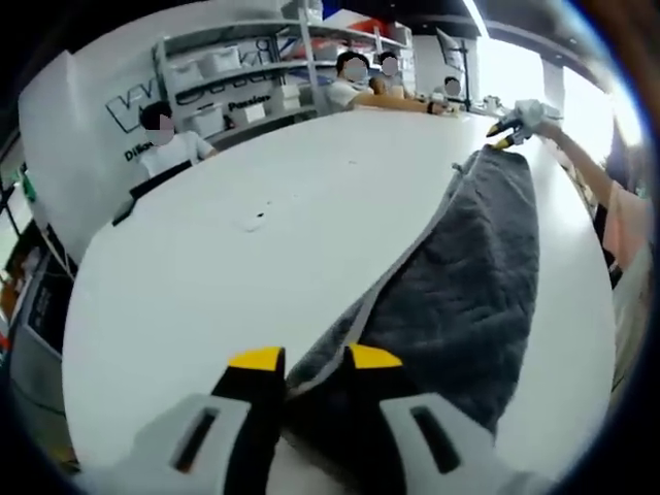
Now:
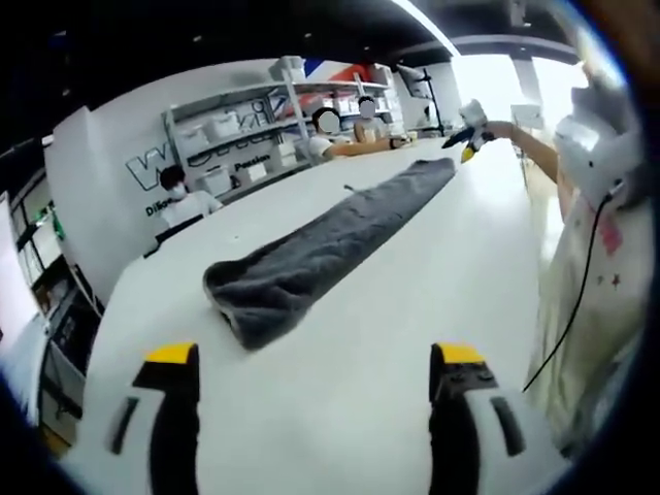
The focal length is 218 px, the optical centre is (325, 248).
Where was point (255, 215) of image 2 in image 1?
[277, 172]
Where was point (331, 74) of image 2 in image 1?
[348, 23]
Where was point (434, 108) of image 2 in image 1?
[464, 82]
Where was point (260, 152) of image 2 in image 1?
[259, 92]
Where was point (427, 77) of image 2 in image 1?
[464, 49]
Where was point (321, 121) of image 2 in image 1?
[346, 67]
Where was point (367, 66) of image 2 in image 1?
[387, 23]
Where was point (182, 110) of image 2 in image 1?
[176, 43]
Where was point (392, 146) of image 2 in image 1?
[429, 111]
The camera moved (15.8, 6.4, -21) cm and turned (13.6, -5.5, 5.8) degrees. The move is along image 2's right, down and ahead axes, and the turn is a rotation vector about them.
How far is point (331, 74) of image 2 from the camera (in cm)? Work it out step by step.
Match in image 1: (348, 23)
Lens distortion: too large to triangulate
Depth ≈ 316.1 cm
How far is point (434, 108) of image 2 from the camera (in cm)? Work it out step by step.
Match in image 1: (464, 82)
Lens distortion: too large to triangulate
Depth ≈ 167.7 cm
